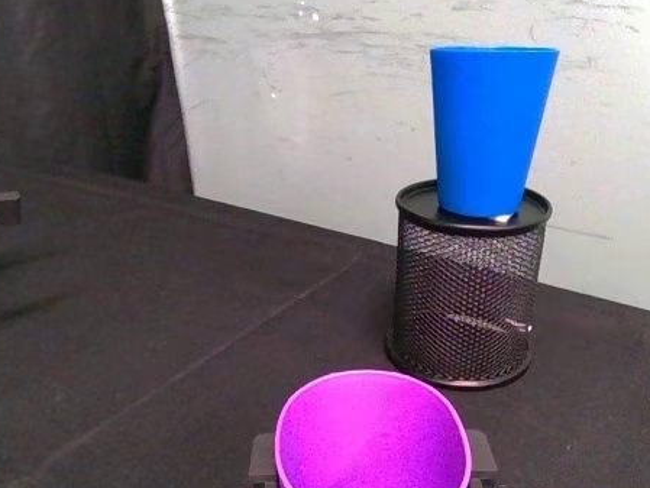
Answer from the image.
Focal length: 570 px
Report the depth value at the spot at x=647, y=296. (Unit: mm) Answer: 656
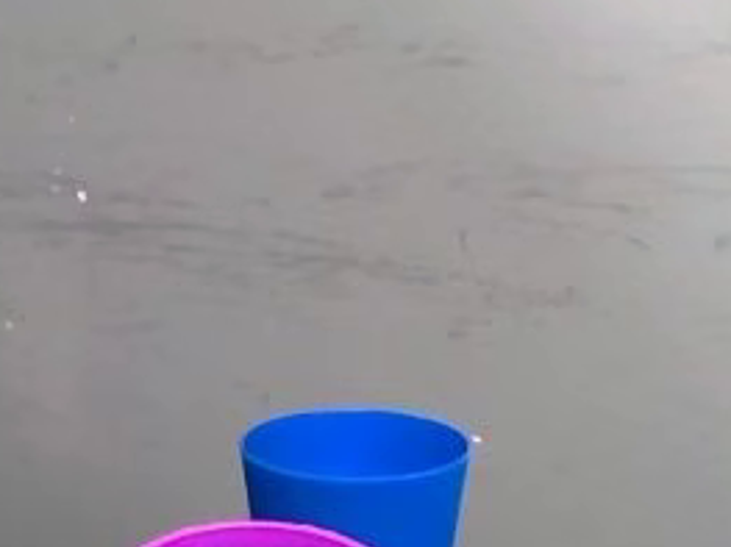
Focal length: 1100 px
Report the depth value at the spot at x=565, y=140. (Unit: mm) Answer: 668
